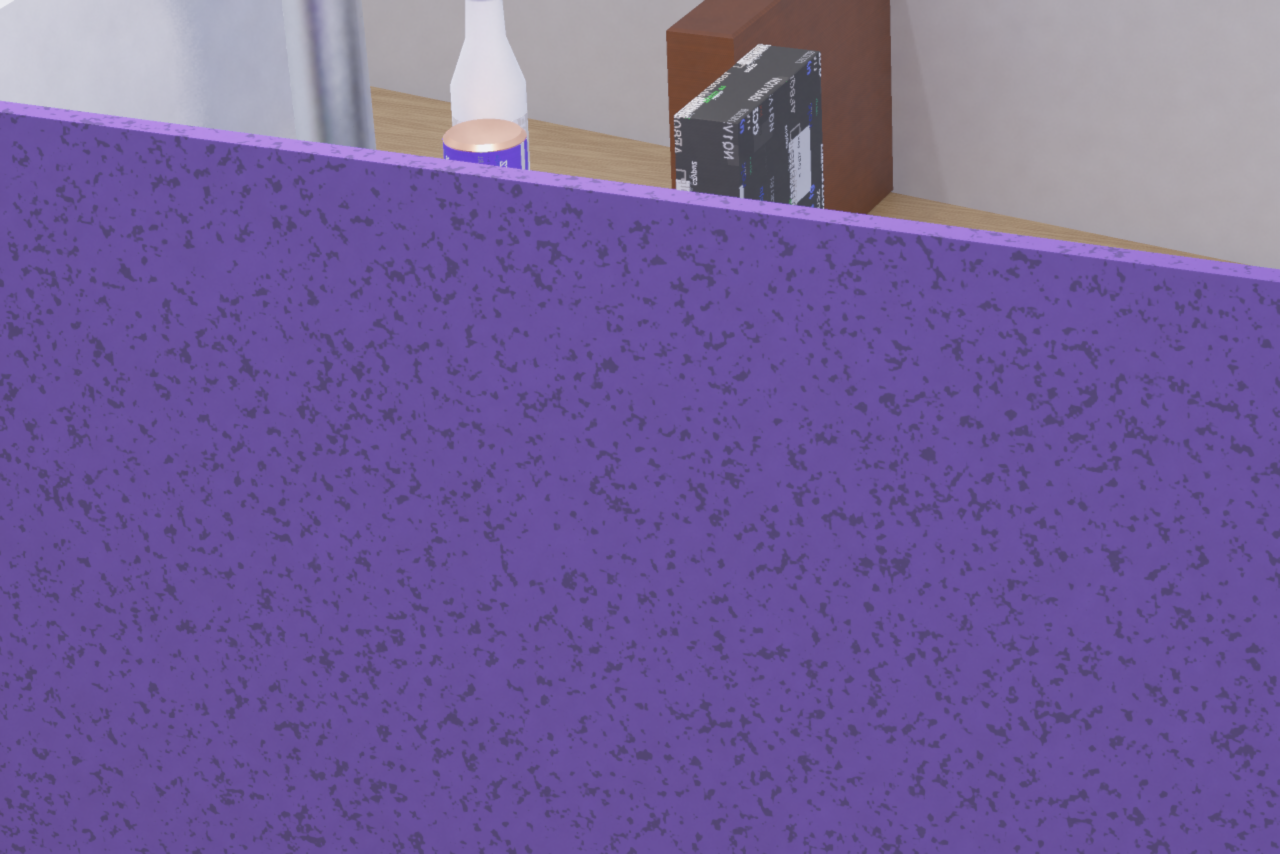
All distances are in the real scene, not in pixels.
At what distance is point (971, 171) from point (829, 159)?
0.246 meters

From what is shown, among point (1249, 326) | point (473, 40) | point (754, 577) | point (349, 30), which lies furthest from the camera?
point (349, 30)

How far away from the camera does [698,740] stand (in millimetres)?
3373

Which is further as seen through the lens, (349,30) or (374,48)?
(374,48)

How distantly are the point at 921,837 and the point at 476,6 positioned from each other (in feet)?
2.873

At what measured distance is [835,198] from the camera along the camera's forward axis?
255.96 inches

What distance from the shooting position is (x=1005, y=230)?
6.556m

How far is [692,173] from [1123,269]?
1.065 meters

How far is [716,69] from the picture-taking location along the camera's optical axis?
6135mm

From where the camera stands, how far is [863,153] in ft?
21.563

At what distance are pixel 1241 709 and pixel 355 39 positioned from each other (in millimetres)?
1283

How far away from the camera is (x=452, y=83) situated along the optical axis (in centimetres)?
390.7

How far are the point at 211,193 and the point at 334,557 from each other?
274mm

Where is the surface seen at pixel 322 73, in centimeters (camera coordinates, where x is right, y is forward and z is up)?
(-26.9, 417.8, 30.0)

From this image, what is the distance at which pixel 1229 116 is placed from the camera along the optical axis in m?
6.351

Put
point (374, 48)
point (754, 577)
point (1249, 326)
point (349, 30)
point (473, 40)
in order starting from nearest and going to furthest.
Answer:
point (1249, 326), point (754, 577), point (473, 40), point (349, 30), point (374, 48)

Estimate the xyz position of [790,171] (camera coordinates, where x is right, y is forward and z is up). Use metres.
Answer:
(0.128, 4.209, 0.218)

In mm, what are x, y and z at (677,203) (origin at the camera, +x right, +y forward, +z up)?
(24, 3212, 146)

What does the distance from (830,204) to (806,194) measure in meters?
2.241

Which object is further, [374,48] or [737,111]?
[374,48]

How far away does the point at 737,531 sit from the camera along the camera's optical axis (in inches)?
129.64

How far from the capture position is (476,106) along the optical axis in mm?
3891

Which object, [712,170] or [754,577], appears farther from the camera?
[712,170]
